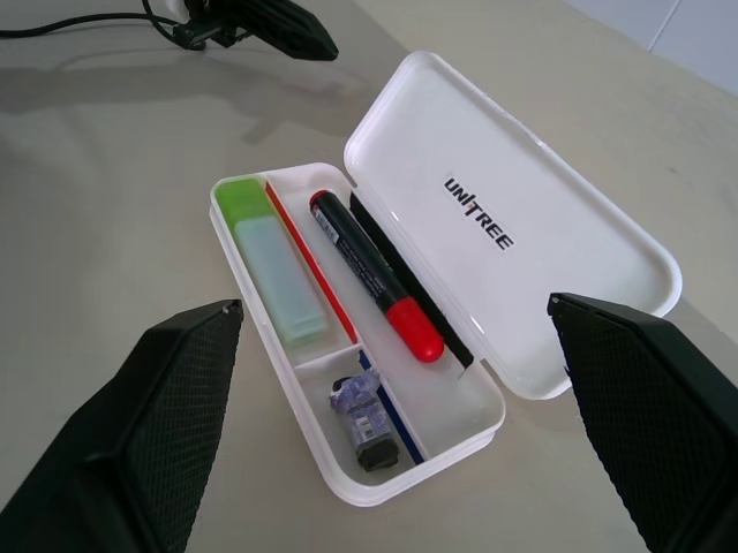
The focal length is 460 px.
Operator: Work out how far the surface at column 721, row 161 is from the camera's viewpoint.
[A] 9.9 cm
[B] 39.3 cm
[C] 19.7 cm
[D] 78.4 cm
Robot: [B]
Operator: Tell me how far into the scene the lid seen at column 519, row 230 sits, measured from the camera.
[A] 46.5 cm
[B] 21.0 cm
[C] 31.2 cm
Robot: [B]
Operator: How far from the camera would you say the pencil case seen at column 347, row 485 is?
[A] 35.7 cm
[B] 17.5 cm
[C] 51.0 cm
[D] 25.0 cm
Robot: [B]
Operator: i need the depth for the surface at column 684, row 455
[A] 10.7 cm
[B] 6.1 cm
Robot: [B]
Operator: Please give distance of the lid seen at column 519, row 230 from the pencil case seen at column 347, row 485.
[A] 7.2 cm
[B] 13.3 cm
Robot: [B]
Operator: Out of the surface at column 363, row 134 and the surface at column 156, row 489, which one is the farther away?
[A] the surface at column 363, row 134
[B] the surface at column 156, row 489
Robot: [A]
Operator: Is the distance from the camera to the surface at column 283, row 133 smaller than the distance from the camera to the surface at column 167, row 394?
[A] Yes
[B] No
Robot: [B]
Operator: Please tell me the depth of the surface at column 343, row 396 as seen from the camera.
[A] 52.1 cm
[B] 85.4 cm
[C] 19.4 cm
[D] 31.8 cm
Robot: [C]
